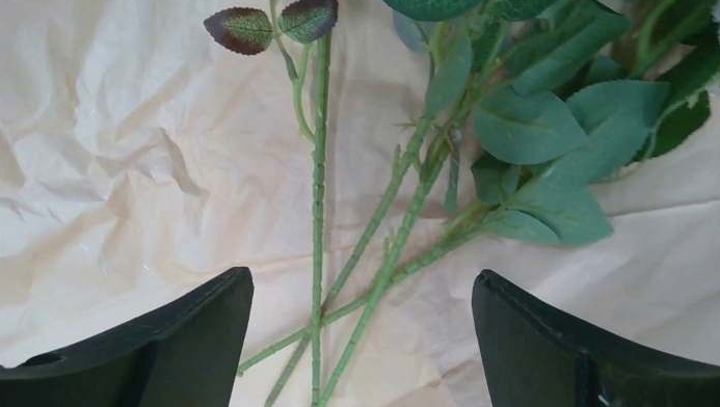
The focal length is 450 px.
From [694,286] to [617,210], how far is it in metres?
0.04

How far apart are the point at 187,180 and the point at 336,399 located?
0.16 meters

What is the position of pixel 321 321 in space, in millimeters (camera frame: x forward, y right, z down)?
(263, -23, 70)

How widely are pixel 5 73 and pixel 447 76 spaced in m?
0.20

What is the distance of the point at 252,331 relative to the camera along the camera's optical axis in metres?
0.29

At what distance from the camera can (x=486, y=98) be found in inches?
7.10

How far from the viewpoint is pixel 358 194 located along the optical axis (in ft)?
0.77

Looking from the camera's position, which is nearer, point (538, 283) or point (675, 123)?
point (675, 123)

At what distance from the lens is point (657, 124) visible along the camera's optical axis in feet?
0.53

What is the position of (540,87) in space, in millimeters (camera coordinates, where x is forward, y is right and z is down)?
(173, 70, -45)

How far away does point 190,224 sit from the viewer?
0.28 metres

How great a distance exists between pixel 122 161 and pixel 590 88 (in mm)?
238

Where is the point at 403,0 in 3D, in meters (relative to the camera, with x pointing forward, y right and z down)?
(0.139, 0.013, -0.062)

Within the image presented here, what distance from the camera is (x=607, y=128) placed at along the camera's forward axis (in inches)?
6.59

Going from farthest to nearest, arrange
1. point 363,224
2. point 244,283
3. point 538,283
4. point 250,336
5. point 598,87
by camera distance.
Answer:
1. point 250,336
2. point 363,224
3. point 538,283
4. point 598,87
5. point 244,283

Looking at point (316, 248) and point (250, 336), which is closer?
point (316, 248)

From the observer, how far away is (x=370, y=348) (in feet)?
0.83

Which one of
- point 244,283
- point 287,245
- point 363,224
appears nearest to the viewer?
point 244,283

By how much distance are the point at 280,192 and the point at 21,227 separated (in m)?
0.15

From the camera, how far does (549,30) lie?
0.553 ft

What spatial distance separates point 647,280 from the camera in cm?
18.2

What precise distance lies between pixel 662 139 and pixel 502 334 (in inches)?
4.09

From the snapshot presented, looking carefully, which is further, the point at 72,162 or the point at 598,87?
the point at 72,162
